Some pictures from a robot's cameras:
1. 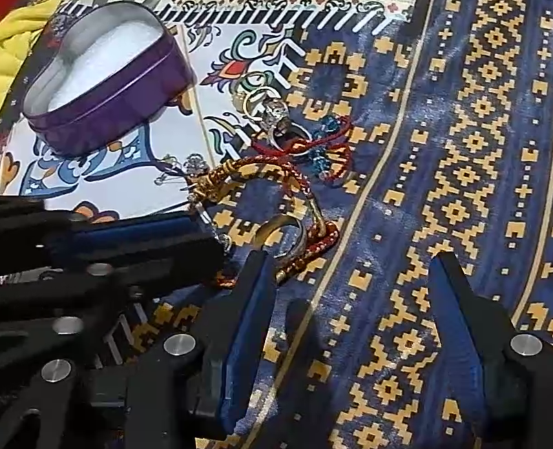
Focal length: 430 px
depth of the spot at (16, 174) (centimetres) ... 22.7
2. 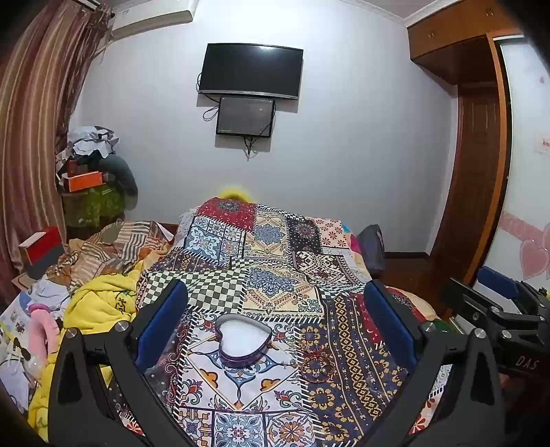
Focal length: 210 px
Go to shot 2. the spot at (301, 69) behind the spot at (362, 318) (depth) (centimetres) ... 83.6
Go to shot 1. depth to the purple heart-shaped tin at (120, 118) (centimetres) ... 21.2
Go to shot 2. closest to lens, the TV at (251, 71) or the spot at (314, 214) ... TV at (251, 71)
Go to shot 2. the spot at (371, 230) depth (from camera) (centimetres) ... 166.4
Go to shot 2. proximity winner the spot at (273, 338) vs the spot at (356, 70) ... spot at (273, 338)
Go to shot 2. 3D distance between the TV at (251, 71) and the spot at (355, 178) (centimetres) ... 116.4
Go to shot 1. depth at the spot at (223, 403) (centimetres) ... 7.3
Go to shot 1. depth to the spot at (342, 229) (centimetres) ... 15.9
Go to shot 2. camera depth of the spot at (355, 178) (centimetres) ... 162.5
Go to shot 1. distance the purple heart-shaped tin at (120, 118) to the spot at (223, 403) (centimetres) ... 17.9
